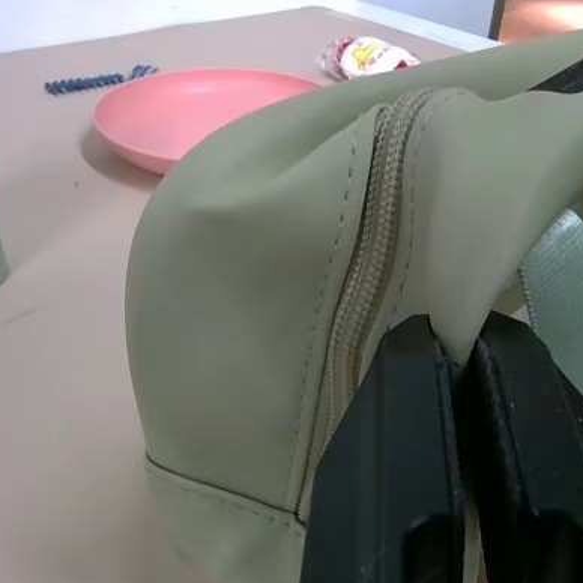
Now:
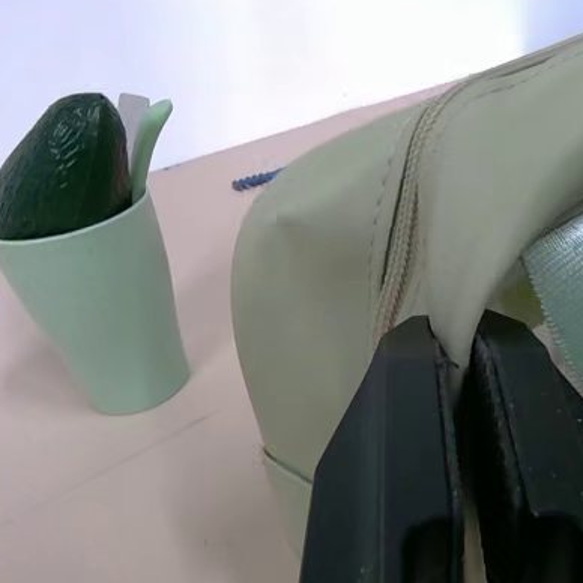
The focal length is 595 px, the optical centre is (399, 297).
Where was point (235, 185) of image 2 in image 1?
[48, 88]
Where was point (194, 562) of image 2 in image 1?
[27, 444]
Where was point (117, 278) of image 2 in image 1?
out of view
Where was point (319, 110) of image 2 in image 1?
[144, 20]
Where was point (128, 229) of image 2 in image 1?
out of view
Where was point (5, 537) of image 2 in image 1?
out of view
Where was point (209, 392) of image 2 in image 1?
[32, 292]
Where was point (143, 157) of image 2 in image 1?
out of view
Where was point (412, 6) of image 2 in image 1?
out of view
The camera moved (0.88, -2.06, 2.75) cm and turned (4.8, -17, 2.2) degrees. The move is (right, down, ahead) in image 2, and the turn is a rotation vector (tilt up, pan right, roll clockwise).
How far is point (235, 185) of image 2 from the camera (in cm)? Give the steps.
Same point in image 1: (48, 88)
Lens distortion: too large to triangulate
Depth: about 55.5 cm
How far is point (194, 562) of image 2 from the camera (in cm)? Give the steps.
Same point in image 1: (27, 444)
Lens distortion: too large to triangulate
Depth: about 22.6 cm
